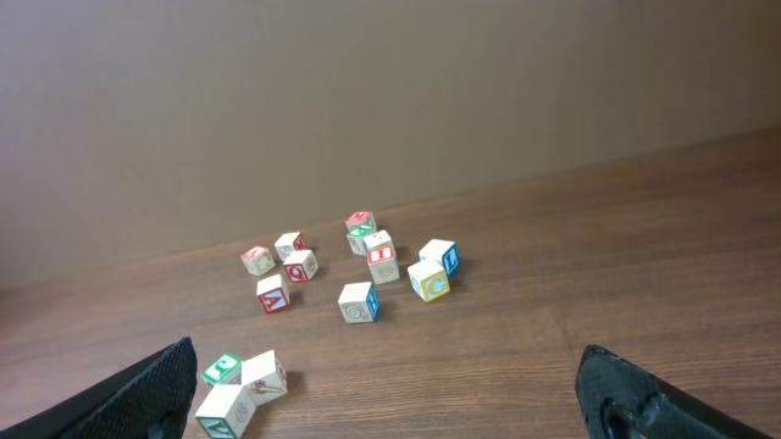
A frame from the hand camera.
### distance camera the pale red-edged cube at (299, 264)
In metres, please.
Depth: 0.500 metres.

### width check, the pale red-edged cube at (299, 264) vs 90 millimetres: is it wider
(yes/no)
no

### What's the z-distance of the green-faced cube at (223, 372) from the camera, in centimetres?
About 34.8 centimetres from the camera.

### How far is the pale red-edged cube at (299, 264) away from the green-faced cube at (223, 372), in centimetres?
~17.5 centimetres

